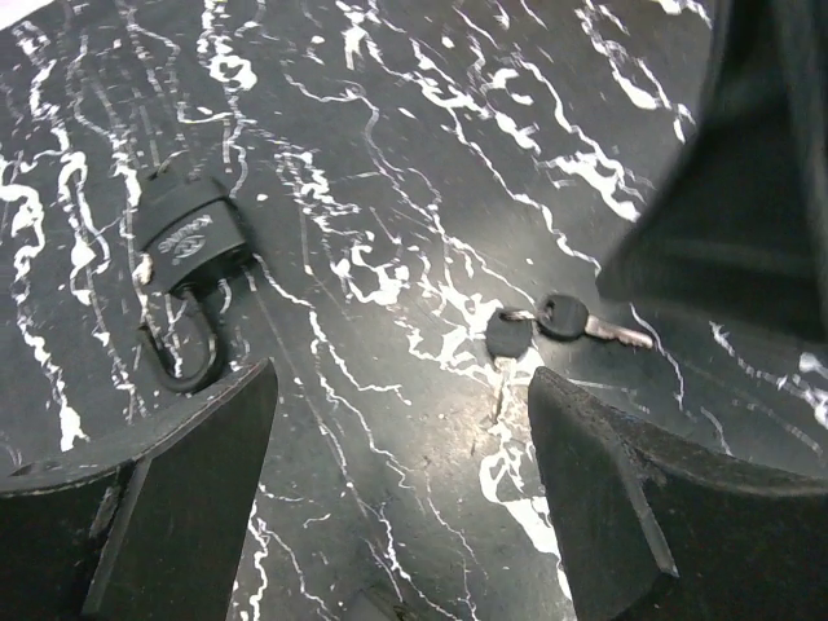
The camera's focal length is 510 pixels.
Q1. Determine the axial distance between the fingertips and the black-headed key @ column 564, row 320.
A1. Roughly 3.0 inches ahead of the tips.

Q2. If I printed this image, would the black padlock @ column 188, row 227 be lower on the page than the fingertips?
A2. No.

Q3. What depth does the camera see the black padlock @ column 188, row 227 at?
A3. The camera is 10.8 inches from the black padlock @ column 188, row 227.

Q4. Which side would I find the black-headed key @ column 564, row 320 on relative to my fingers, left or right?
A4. I'm going with right.

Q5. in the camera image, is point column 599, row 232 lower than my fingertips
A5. No.

